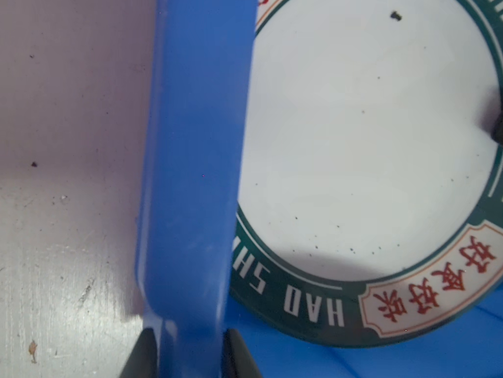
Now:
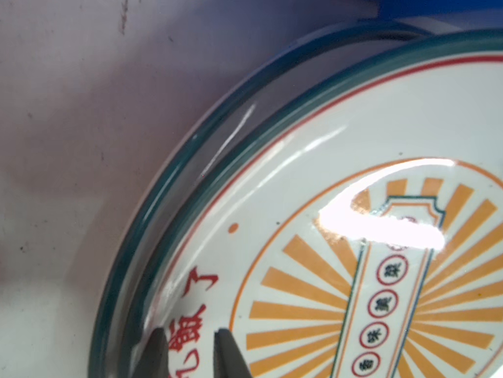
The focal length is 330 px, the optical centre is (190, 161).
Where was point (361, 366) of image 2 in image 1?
out of view
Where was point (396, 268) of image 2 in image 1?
out of view
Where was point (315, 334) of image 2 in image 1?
out of view
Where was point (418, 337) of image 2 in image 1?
out of view
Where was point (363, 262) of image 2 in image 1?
out of view
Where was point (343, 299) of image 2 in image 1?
out of view
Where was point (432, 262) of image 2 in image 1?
out of view
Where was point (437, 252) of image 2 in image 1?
out of view
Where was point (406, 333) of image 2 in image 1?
out of view
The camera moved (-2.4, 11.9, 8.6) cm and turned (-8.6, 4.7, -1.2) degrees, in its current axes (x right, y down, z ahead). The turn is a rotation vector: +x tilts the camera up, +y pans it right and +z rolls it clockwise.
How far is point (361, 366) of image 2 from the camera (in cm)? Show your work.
In image 1: out of view, so can't triangulate
Depth ~ 13.1 cm
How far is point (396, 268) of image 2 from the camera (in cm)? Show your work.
In image 1: out of view, so can't triangulate
Depth ~ 11.8 cm
